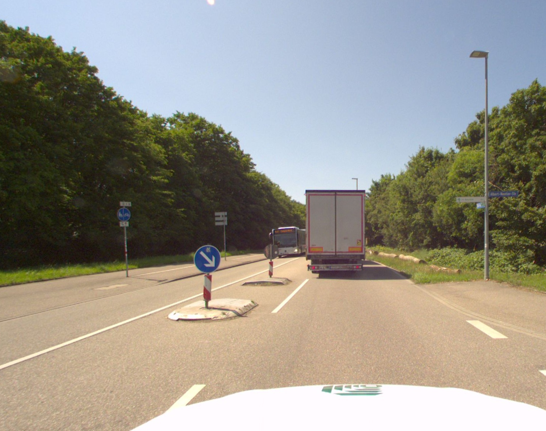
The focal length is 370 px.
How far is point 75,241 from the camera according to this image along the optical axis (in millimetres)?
32258

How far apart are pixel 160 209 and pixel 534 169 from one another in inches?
1270

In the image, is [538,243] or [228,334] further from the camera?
[538,243]

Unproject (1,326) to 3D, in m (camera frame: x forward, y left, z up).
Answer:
(8.92, 5.50, -2.35)

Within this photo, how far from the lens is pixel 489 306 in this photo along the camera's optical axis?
24.9ft

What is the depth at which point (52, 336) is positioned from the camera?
720cm

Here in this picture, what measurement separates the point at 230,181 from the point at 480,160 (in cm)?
3701

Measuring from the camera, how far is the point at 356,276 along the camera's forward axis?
53.1 ft

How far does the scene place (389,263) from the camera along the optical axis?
2213 cm

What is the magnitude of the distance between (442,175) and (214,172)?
3979 cm

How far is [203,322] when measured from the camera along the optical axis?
311 inches

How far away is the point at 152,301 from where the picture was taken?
1121 centimetres

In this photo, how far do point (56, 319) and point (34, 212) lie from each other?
712 inches

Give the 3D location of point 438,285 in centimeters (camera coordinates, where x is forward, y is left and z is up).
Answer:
(1180, -573, -237)

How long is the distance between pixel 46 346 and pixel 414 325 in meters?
5.97

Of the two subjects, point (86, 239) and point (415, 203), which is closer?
point (86, 239)

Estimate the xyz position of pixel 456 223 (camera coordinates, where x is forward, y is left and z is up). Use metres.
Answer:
(23.00, -12.37, -0.48)

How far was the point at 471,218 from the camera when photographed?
20418mm

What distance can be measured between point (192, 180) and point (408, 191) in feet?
81.2

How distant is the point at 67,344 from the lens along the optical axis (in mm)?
6447

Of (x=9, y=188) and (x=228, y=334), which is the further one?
(x=9, y=188)

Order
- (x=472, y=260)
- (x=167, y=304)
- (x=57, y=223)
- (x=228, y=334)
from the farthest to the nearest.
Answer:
(x=57, y=223)
(x=472, y=260)
(x=167, y=304)
(x=228, y=334)

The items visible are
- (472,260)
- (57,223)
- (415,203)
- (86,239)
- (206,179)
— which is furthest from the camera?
(206,179)
